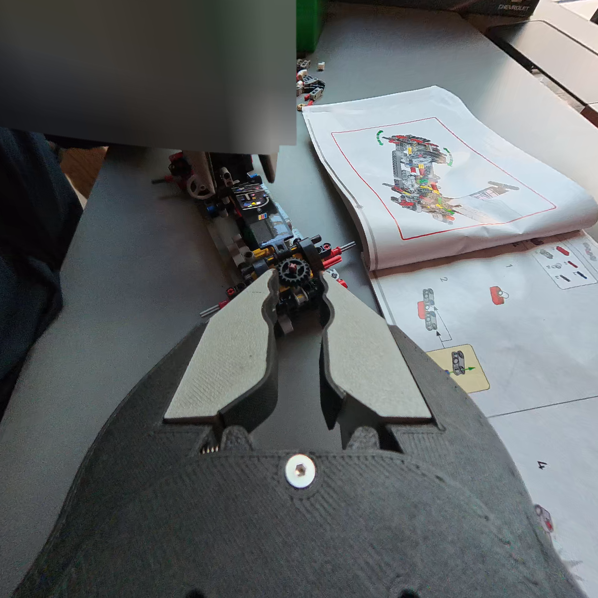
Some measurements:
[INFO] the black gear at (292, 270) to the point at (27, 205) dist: 22 centimeters
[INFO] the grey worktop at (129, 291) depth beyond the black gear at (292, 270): 6 centimeters
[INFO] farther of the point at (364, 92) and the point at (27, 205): the point at (364, 92)
